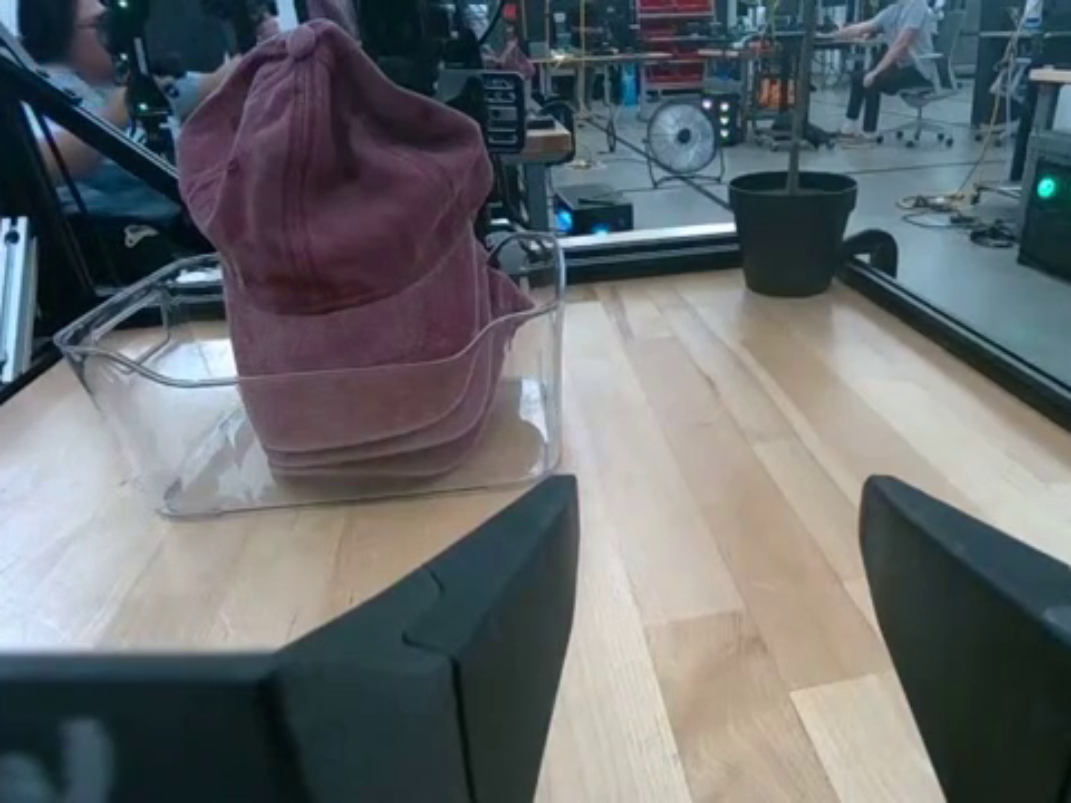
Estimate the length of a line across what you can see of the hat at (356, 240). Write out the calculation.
Actual span ≈ 14.4 cm
Endpoints: (224, 280), (481, 204)
Span in pixels = √((481 − 224)² + (280 − 204)²) = 268 px
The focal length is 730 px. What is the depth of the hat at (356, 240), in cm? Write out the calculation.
Depth = focal length × actual span ÷ span in pixels = 730 × 14.4 ÷ 268 = 39.2 cm
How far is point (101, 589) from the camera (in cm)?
35.3
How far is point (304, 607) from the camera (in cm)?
33.8
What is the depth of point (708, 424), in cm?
48.3
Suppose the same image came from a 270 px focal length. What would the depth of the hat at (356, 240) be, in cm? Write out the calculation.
Depth = focal length × actual span ÷ span in pixels = 270 × 14.4 ÷ 268 = 14.5 cm
